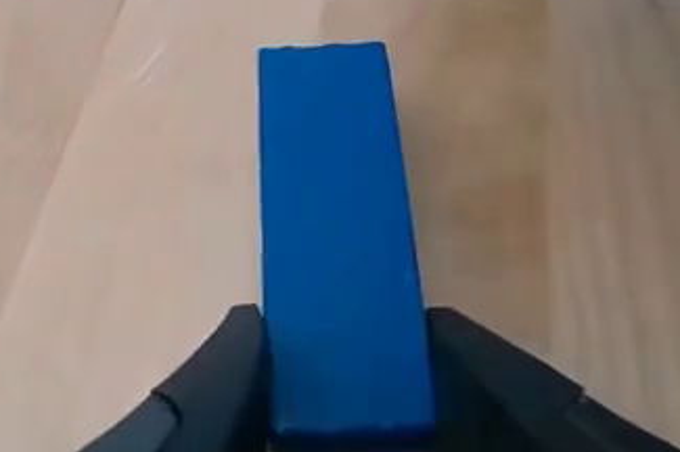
Does the long blue block surpass 4 cm in width?
Options: Yes | No
No
